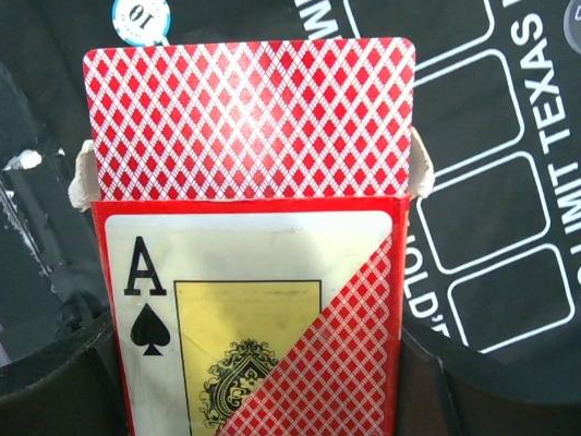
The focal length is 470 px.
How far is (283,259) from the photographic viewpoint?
9.6 centimetres

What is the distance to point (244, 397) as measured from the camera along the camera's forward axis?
103 mm

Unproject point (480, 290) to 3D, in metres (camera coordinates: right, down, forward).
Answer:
(0.153, 0.059, 0.388)

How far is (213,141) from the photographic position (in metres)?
0.09

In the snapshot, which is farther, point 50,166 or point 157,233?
point 50,166

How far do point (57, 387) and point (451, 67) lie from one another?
343 millimetres

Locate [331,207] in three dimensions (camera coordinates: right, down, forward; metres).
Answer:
(0.008, -0.002, 0.093)

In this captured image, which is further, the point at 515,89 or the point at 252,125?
the point at 515,89

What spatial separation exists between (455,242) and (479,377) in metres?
0.32

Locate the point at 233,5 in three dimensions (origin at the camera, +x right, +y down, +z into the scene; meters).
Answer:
(-0.040, -0.146, 0.331)

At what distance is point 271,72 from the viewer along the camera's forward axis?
8.8 centimetres

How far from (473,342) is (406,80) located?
0.36 meters

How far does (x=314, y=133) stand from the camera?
0.295 ft

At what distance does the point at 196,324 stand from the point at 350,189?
43mm

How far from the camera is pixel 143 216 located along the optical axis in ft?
0.31

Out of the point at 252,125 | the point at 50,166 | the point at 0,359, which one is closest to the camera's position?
the point at 252,125

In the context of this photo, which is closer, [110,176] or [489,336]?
[110,176]

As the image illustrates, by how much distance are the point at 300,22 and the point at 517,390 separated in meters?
0.31

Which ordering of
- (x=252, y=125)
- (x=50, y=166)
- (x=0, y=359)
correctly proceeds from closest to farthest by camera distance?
(x=252, y=125), (x=50, y=166), (x=0, y=359)

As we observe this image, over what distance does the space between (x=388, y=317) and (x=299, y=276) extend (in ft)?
0.07

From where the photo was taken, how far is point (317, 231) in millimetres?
95

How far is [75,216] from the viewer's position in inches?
13.89

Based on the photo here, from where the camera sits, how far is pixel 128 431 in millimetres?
84
